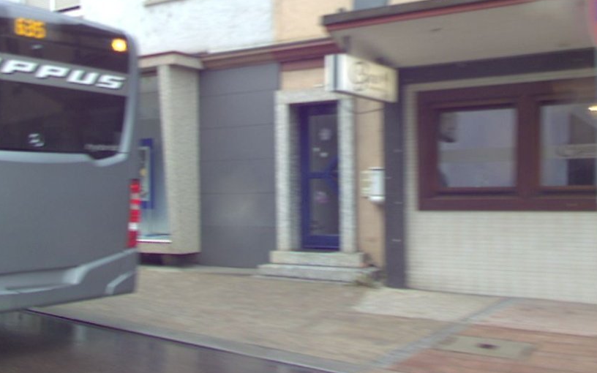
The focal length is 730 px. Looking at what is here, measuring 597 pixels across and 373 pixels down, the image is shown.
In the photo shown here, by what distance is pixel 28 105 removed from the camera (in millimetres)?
6360

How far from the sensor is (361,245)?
10.1 meters

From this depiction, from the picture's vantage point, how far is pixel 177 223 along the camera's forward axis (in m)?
11.2

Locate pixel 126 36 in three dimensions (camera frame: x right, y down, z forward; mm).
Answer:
(-1706, -1439, 7224)

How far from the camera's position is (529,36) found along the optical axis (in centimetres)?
783

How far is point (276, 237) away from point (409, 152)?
8.73ft

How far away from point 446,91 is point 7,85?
16.4ft

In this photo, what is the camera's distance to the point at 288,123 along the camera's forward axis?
10.7 meters

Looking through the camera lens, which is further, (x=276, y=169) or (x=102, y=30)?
(x=276, y=169)

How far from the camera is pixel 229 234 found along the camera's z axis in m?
11.3

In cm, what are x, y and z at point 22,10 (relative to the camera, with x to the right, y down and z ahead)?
(-245, -152, 650)

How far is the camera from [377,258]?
9.95 m

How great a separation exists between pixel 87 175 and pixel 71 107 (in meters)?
0.64

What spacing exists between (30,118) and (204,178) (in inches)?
205

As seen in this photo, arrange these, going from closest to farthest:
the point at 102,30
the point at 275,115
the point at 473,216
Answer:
1. the point at 102,30
2. the point at 473,216
3. the point at 275,115

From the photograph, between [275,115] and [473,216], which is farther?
[275,115]

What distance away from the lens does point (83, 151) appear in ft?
22.4

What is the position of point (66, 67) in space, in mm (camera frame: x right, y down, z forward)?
(-2105, -1052, 6668)

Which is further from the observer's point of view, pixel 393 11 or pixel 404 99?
pixel 404 99

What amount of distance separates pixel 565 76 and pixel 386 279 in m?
3.34

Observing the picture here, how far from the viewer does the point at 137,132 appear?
292 inches

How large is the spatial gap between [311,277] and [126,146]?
3.62 meters

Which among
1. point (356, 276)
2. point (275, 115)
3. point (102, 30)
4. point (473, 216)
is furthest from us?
point (275, 115)
